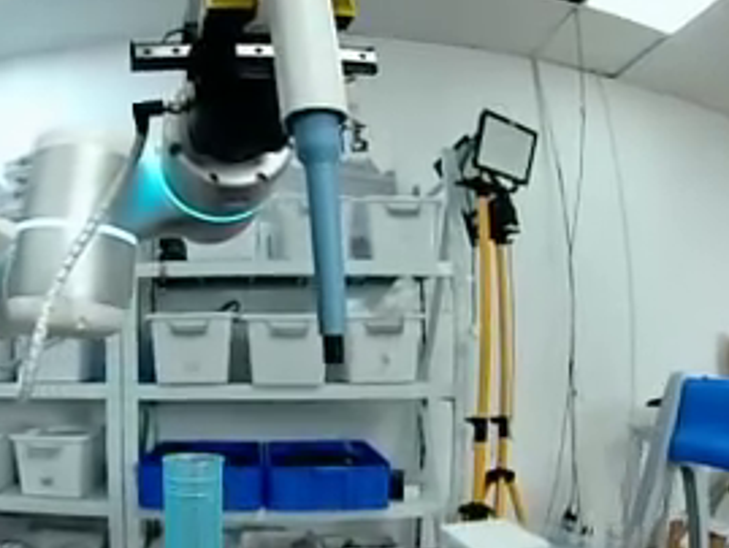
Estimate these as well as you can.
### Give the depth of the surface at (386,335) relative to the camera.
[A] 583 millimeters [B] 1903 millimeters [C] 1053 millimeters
[B] 1903 millimeters

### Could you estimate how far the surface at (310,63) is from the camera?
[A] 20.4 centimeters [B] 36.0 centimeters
[A] 20.4 centimeters

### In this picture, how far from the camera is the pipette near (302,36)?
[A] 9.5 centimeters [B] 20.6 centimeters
[B] 20.6 centimeters

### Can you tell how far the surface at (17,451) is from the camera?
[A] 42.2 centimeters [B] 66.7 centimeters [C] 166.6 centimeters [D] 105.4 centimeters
[C] 166.6 centimeters

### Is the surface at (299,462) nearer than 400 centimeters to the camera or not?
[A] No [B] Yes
[B] Yes

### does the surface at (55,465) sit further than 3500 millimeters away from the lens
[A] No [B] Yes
[A] No

